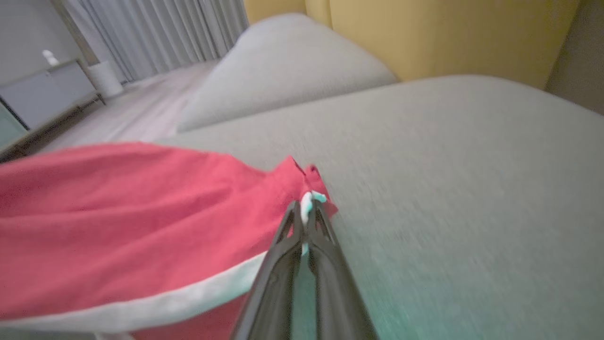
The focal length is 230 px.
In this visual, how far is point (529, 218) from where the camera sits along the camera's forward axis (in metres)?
0.15

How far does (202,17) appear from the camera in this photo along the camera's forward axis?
2887mm

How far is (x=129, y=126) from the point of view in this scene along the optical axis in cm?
169.6

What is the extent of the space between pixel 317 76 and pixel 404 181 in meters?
0.44

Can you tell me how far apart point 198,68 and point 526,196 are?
344.4 centimetres

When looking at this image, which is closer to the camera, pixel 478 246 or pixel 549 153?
pixel 478 246

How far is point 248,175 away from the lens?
0.588 feet

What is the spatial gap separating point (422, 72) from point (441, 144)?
37.3cm

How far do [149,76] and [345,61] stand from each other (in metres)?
3.71

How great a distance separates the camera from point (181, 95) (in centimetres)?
206.7

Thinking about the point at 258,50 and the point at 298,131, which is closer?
the point at 298,131

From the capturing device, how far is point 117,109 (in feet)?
7.12

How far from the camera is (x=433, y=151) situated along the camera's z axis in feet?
0.69

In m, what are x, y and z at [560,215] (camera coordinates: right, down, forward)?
(0.169, 0.017, 0.144)

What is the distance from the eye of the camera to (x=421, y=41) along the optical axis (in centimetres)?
46.6

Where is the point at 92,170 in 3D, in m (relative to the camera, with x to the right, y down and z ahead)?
(-0.163, -0.015, 0.175)

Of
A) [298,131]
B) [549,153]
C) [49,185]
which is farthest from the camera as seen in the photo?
[298,131]

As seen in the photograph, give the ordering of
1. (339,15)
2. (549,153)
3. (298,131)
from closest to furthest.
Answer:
(549,153) < (298,131) < (339,15)

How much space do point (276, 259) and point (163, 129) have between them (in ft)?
5.69

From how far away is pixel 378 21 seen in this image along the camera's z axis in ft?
2.06

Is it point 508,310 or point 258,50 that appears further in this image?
point 258,50

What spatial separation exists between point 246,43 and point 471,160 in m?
1.18

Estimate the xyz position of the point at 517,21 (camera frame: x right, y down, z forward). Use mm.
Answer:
(397, -311, 403)
